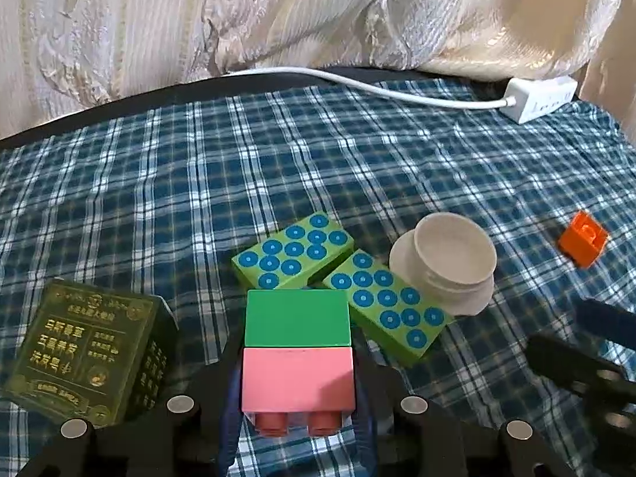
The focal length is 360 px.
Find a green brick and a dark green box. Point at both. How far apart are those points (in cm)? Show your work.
Green brick: at (308, 317), depth ≈ 10.6 cm
Dark green box: at (94, 353), depth ≈ 12.5 cm
Offset in the image plane ≈ 8.8 cm
Depth offset = 12.5 − 10.6 = 1.9 cm
Distance = √(offset in the image plane² + depth offset²) = √(8.8² + 1.9²) = 9.0 cm
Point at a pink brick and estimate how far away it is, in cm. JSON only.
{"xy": [282, 380], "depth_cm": 9.5}
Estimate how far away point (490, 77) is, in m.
0.325
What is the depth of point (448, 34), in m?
0.296
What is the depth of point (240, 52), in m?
0.320
